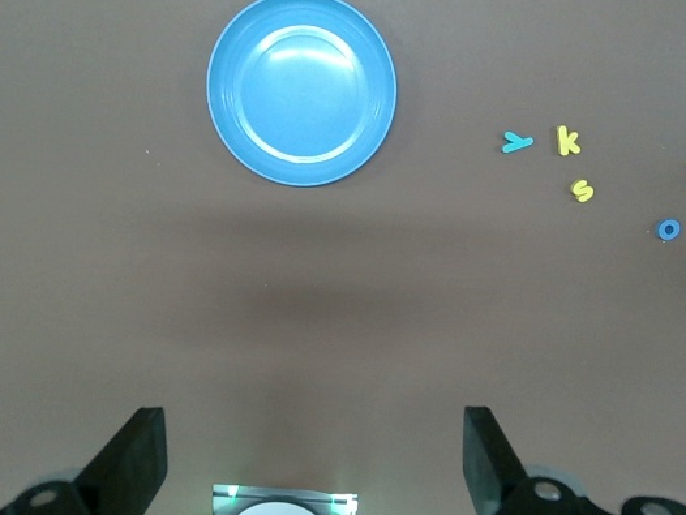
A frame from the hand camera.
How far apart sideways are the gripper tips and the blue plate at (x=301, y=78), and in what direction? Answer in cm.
4 cm left
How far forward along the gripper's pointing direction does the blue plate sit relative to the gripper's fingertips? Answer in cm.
approximately 39 cm
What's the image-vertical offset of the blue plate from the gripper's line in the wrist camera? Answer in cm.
19 cm up
